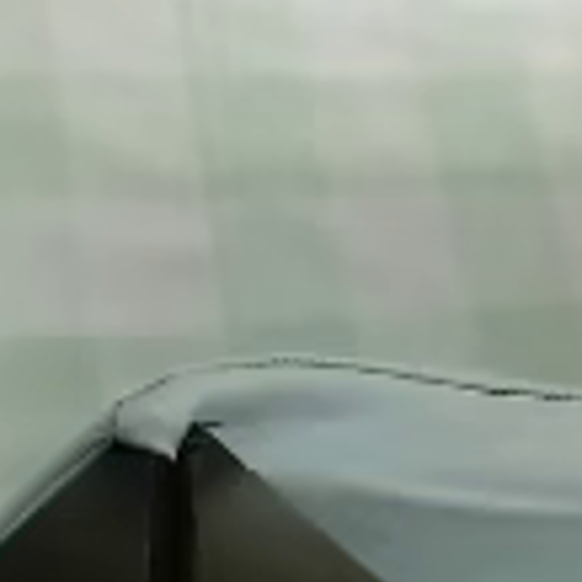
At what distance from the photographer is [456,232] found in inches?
15.09

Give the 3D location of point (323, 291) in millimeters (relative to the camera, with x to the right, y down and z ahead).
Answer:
(9, 0, 360)

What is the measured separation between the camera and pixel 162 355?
13.25 inches

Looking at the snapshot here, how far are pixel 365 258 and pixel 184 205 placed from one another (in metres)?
0.06

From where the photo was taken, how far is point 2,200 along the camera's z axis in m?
0.34

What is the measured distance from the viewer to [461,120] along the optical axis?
1.306ft

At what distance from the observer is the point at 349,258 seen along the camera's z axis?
1.204 ft

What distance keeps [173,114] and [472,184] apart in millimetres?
94

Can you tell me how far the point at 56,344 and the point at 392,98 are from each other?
0.437ft

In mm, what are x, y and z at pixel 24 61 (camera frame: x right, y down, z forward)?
(-74, -64, 352)

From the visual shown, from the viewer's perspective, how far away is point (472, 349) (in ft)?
1.22

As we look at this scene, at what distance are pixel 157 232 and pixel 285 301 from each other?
0.04 metres

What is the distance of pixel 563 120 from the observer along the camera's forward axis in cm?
41.2

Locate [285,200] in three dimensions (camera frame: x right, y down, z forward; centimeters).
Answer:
(-0.2, -2.6, 36.6)

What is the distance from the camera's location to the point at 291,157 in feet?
1.22

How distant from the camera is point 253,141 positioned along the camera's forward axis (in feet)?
1.21

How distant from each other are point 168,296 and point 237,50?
0.272ft

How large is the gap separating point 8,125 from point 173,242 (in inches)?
2.18
